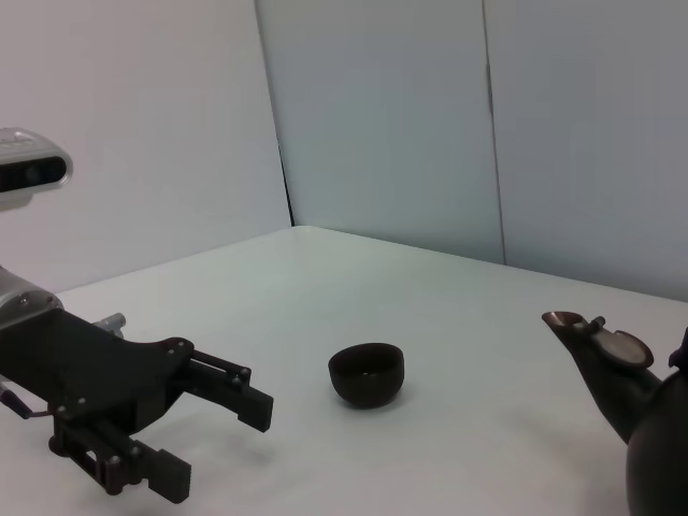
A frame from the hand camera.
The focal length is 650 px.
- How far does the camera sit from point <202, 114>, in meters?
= 0.888
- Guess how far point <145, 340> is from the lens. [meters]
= 0.613
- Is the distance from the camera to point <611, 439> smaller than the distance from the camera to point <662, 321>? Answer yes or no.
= Yes
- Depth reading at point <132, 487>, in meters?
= 0.383
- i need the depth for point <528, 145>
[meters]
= 0.636
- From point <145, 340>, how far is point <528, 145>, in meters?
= 0.410
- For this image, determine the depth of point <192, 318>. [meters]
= 0.654
